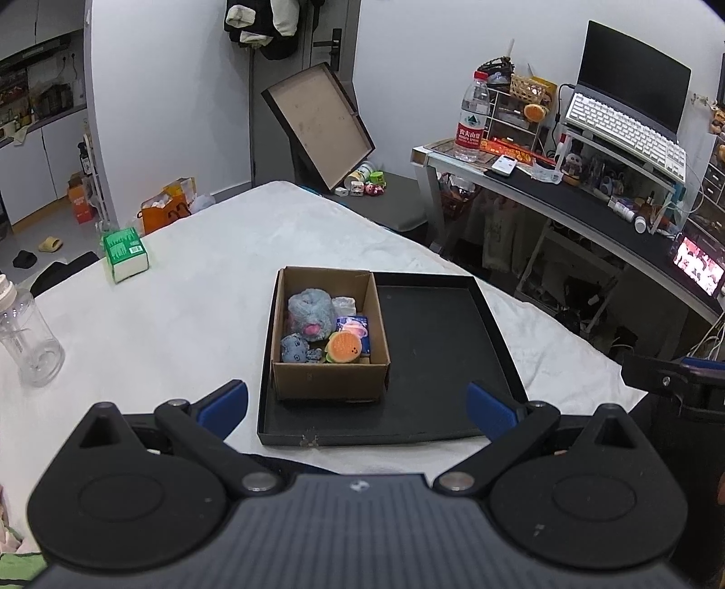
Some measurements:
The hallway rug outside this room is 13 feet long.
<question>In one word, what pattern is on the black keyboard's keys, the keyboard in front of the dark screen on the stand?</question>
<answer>The keyboard there is white, not black, and I can't make out a pattern on its keys.</answer>
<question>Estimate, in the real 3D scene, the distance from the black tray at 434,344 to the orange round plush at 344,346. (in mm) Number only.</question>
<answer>184</answer>
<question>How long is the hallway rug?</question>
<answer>The hallway rug is 13 feet long.</answer>
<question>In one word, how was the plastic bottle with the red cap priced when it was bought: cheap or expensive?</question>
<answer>Unknown; the photo can't tell me what it cost.</answer>
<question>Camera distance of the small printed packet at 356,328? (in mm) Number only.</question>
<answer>552</answer>
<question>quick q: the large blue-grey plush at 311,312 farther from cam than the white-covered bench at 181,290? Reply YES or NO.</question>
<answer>NO</answer>
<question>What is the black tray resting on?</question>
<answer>A white cloth-covered surface</answer>
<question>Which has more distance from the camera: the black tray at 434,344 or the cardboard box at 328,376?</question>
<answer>black tray</answer>
